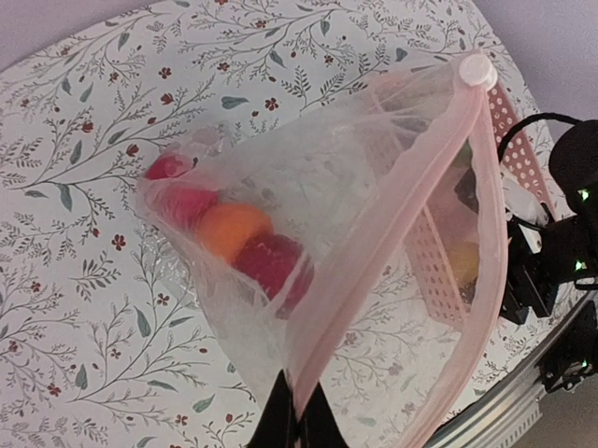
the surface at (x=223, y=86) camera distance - 35.5 centimetres
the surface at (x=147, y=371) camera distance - 29.4 centimetres
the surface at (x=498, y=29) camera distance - 48.5 centimetres
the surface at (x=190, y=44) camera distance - 35.7 centimetres
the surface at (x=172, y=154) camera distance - 33.2 centimetres
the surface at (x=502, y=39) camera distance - 48.3 centimetres
